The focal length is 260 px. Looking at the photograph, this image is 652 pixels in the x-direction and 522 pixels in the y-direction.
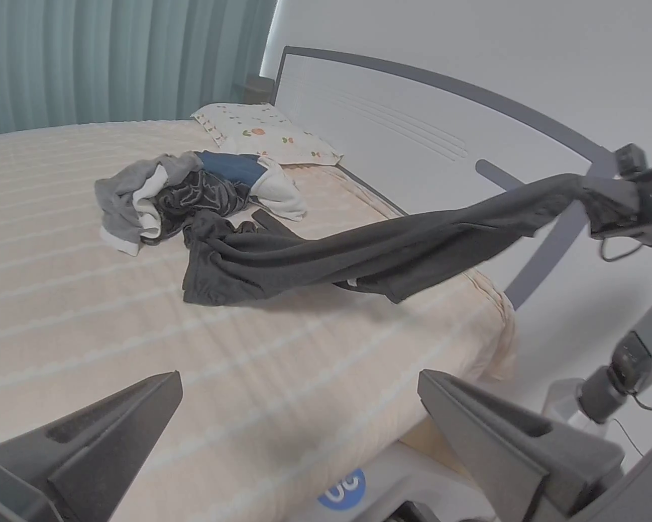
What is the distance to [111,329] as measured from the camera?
0.932ft

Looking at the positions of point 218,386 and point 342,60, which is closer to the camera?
point 218,386

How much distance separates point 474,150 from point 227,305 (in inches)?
27.40

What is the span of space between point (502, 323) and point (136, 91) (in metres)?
1.920

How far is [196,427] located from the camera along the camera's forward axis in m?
0.245

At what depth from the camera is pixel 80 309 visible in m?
0.280

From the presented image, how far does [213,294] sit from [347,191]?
25.10 inches

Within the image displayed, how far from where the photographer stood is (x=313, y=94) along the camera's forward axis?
103.8 cm

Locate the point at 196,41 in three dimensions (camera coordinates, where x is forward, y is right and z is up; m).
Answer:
(1.082, -0.715, 1.259)

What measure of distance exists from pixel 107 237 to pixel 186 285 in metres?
0.203

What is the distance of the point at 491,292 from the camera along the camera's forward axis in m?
0.629

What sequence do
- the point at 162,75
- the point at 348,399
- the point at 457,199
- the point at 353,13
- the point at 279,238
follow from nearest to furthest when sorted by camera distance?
the point at 348,399
the point at 279,238
the point at 457,199
the point at 353,13
the point at 162,75

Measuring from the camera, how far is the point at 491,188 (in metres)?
0.604

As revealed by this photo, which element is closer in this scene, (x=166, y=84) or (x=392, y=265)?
(x=392, y=265)

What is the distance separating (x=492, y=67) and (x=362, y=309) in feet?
2.289

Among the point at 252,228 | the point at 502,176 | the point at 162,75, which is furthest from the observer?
the point at 162,75

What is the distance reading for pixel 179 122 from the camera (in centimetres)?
101.2

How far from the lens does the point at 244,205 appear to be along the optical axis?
608 mm

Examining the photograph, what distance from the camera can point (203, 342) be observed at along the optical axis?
0.330 meters

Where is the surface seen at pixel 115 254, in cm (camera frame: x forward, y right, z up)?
(37.6, -37.3, 0.8)

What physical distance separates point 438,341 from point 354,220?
40.3 centimetres

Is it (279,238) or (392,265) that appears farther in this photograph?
(279,238)

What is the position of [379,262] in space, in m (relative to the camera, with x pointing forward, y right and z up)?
(0.320, 0.066, -0.002)
